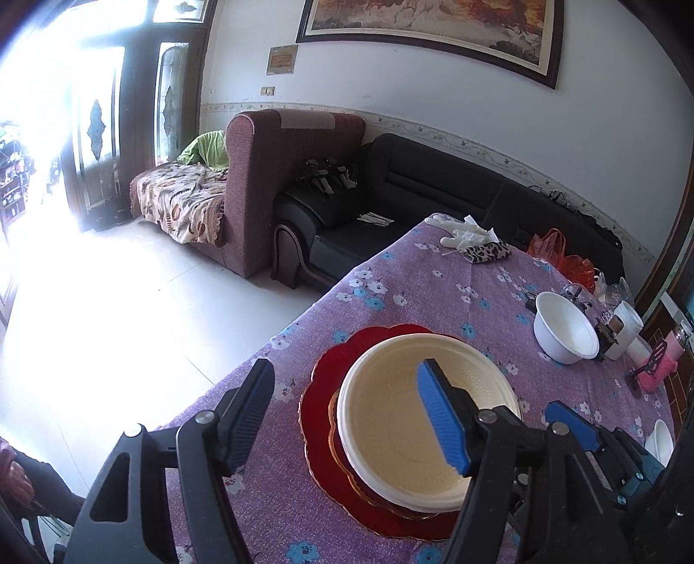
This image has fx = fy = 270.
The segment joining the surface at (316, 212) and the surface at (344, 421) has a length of one hundred seventeen centimetres.
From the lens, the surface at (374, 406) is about nineteen centimetres away.
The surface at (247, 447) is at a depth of eight centimetres.
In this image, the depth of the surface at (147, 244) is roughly one hundred fifty-nine centimetres.
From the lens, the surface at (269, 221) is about one hundred thirty-four centimetres away.
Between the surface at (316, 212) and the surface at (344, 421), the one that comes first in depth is the surface at (344, 421).
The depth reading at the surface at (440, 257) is fifty centimetres.
